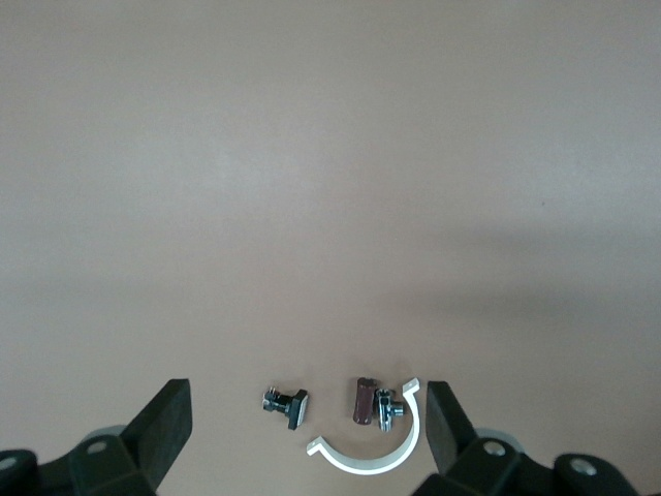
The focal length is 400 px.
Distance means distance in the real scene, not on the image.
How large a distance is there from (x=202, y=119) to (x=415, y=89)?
30.2cm

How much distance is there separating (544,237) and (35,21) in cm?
78.7

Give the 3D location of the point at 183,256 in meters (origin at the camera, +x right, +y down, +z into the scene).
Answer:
(-0.226, 0.006, 0.601)

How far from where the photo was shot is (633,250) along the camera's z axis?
1.788 ft

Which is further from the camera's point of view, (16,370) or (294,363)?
(16,370)

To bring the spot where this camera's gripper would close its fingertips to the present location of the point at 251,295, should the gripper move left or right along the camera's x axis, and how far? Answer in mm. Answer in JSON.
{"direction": "left", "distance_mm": 113}

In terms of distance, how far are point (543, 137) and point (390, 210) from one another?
0.226 m

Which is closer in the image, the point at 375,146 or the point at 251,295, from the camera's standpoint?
the point at 375,146

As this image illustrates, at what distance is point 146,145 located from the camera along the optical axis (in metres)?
0.584

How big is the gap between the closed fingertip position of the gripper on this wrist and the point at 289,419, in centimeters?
46.6

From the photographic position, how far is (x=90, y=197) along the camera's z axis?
0.601 metres

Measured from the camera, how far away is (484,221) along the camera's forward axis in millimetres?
557

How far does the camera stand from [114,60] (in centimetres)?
57.2

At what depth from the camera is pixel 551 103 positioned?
0.530m

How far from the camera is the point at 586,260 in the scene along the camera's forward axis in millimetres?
552

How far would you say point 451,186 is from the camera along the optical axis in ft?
1.820

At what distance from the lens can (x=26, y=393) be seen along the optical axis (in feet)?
2.139

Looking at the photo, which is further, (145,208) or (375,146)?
(145,208)

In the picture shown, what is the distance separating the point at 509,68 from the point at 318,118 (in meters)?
0.263

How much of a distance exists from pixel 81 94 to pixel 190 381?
0.461m

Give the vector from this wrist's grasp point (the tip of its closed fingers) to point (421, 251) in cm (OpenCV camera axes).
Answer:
(13.6, -6.3, 40.6)

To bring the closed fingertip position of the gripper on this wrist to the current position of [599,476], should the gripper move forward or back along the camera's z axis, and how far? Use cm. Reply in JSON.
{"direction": "back", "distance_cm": 7.3}

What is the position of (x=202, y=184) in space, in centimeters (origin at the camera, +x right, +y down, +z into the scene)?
(-19.1, -9.9, 58.4)

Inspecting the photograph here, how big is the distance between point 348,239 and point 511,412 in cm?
35.3

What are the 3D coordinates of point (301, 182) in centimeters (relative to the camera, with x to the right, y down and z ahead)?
(-4.7, -10.0, 57.2)
